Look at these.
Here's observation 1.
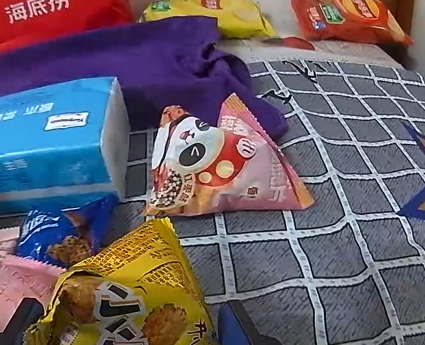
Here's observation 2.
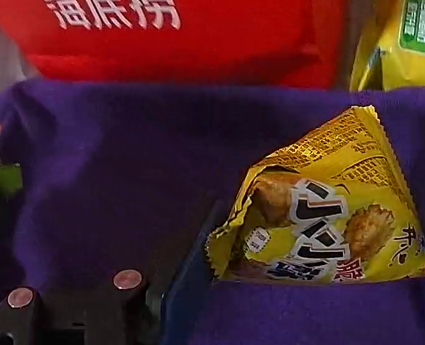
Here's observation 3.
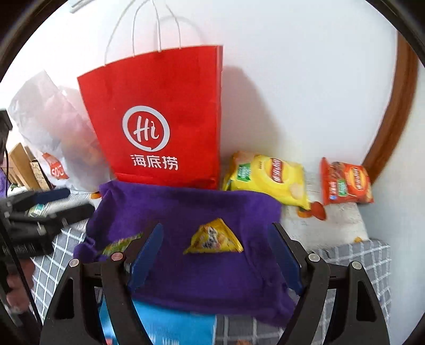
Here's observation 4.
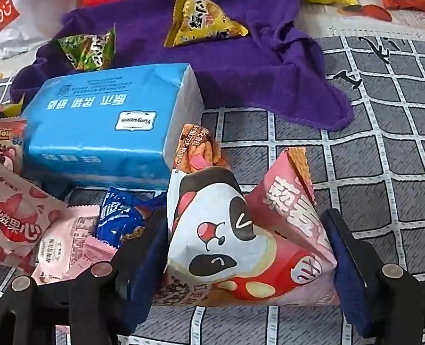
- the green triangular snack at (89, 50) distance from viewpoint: 29 centimetres
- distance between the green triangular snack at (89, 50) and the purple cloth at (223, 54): 15 centimetres
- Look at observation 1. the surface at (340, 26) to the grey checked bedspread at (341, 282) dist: 42 centimetres
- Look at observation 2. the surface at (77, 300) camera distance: 8 centimetres
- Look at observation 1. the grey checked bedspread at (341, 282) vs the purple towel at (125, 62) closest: the grey checked bedspread
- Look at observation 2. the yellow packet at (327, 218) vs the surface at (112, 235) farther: the surface at (112, 235)
